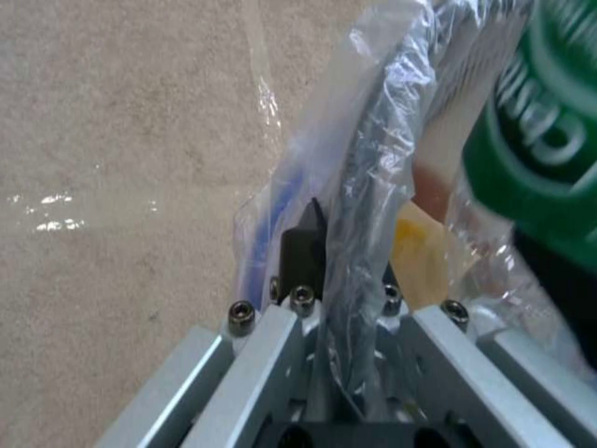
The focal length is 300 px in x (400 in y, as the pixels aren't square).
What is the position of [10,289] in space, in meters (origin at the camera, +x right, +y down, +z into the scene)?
(-0.353, 0.061, 0.366)

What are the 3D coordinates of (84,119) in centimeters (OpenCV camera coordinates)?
(-32.6, -11.7, 45.7)

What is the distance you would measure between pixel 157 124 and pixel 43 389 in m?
0.317

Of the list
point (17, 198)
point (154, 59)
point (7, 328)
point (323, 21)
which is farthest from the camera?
point (323, 21)

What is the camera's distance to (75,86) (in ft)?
1.524

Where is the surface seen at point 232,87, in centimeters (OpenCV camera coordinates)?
(-13.1, -19.8, 59.5)

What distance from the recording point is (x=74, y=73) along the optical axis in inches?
18.47

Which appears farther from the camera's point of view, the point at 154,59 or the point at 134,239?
the point at 154,59

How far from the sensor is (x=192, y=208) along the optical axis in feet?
1.617

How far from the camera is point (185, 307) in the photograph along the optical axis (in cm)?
44.7

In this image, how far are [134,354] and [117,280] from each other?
0.079 metres

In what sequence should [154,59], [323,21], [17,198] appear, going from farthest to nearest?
[323,21] > [154,59] > [17,198]

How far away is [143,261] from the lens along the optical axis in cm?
43.9

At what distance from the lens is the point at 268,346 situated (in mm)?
75

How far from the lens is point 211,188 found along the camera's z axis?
517mm

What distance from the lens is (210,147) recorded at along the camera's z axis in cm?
53.8

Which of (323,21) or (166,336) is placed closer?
(166,336)

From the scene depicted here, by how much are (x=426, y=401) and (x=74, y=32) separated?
629 millimetres

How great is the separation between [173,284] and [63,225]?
0.153 m

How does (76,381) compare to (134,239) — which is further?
(134,239)

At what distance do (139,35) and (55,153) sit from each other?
0.218 metres

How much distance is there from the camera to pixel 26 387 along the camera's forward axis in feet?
1.146

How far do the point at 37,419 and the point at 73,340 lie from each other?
2.74 inches
